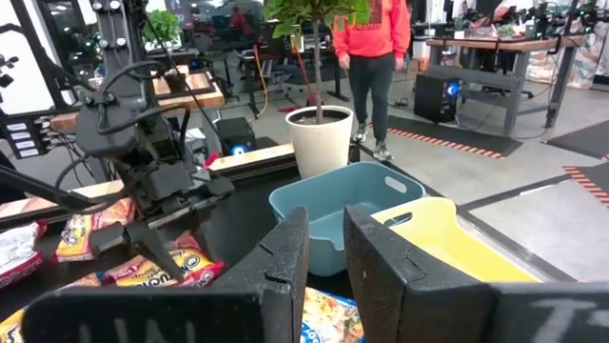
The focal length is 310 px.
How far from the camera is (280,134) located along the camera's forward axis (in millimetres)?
3345

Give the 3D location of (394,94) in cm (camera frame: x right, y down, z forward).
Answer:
(130.2, -104.9, 437.6)

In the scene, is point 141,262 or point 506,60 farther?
point 506,60

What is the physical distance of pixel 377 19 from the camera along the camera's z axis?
2191 mm

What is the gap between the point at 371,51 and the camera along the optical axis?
7.556 feet

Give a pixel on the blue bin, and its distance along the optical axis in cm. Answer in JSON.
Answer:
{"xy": [328, 195], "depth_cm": 51.8}

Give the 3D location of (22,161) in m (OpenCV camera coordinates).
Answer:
(-1.380, -0.037, 1.512)

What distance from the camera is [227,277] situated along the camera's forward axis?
0.062m

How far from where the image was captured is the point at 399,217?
1.351 ft

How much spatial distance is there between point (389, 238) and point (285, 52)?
13.496ft

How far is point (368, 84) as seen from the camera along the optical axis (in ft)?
8.267

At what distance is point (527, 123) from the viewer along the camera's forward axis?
305.3cm

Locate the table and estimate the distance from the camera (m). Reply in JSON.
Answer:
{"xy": [495, 44], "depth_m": 2.677}

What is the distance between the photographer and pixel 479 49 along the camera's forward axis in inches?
125.62

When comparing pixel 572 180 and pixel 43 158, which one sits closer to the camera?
pixel 43 158

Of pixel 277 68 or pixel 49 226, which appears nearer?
pixel 49 226

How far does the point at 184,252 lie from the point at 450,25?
392.3 cm

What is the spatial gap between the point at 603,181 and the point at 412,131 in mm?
1495

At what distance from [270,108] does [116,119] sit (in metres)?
4.192
